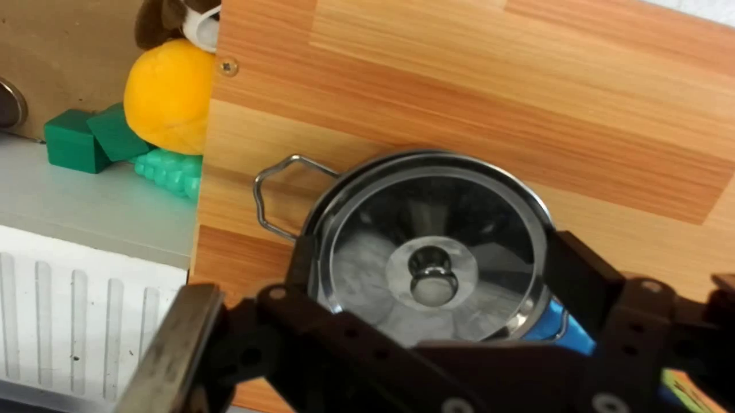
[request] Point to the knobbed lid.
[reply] (367,275)
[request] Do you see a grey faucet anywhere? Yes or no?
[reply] no
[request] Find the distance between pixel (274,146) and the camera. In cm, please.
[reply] 18.8
